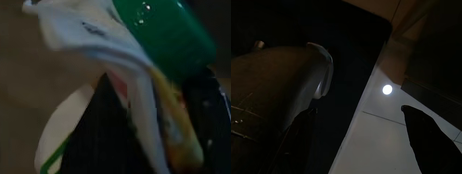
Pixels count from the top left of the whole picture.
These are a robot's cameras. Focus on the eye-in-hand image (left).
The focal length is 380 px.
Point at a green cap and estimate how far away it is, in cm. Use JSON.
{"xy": [163, 20], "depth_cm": 7.6}
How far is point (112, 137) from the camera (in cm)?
6.6
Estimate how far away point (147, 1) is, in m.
0.078
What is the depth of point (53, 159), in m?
0.088
